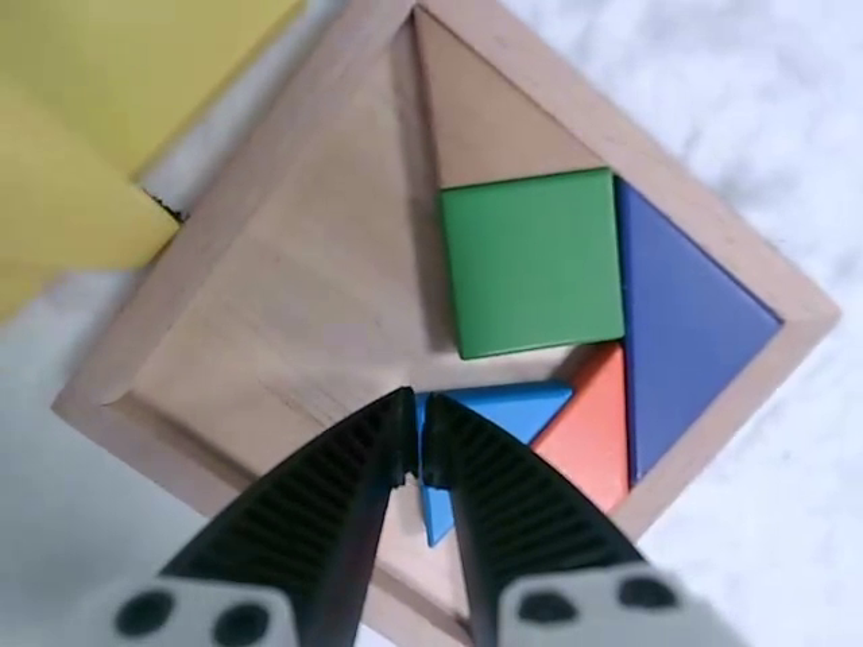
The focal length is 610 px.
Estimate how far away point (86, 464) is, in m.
0.135
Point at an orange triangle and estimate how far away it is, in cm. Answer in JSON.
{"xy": [595, 425], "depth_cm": 13.0}
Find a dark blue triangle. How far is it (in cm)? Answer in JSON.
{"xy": [687, 325], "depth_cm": 12.7}
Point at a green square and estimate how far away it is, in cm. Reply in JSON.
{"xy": [531, 262], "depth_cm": 12.3}
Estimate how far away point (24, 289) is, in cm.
12.7
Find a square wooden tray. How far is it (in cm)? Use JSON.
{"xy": [232, 202], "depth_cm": 12.4}
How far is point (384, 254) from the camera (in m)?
0.129
